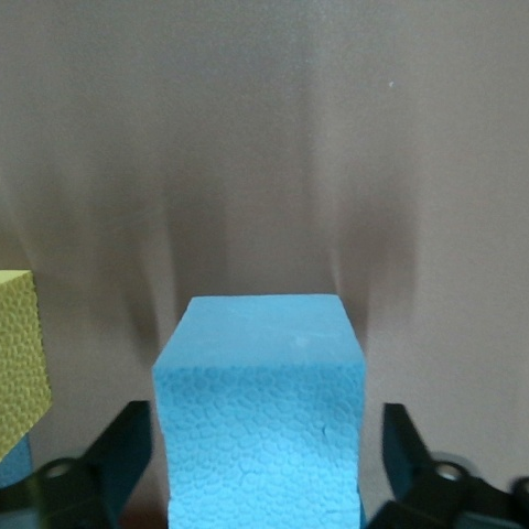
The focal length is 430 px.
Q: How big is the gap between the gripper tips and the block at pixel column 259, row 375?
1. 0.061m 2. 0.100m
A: 1
